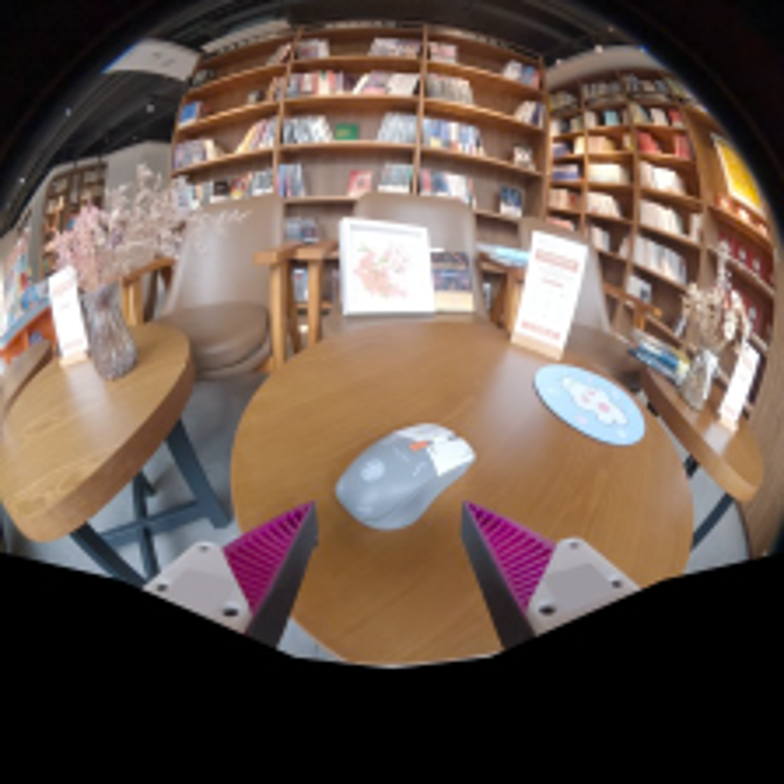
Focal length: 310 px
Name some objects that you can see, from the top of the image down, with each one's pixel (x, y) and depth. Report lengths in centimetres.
book: [393, 176], 151.4 cm
book: [358, 183], 169.4 cm
book: [509, 197], 166.6 cm
beige chair: [449, 225], 97.6 cm
white framed picture: [383, 267], 85.3 cm
book: [449, 271], 95.3 cm
beige chair: [218, 295], 94.3 cm
white sign stand: [547, 309], 48.8 cm
beige chair: [610, 355], 83.0 cm
round blue mouse pad: [586, 400], 39.0 cm
gray computer mouse: [397, 477], 22.0 cm

